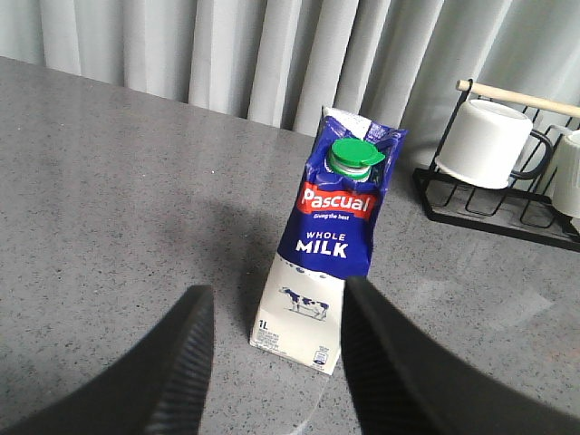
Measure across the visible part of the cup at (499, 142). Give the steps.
Actual span ≈ 9.9 cm
Edges: (479, 186), (515, 111)
Span in the image = √((515 − 479)² + (186 − 111)²) = 83 px
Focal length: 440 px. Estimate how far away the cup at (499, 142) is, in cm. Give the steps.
Distance = focal length × actual span ÷ span in the image = 440 × 9.9 ÷ 83 = 52.5 cm
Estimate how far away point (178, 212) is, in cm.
51.1
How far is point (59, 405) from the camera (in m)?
0.068
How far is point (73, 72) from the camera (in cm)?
77.2
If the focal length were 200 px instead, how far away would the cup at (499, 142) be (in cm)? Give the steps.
Distance = focal length × actual span ÷ span in the image = 200 × 9.9 ÷ 83 = 23.9 cm
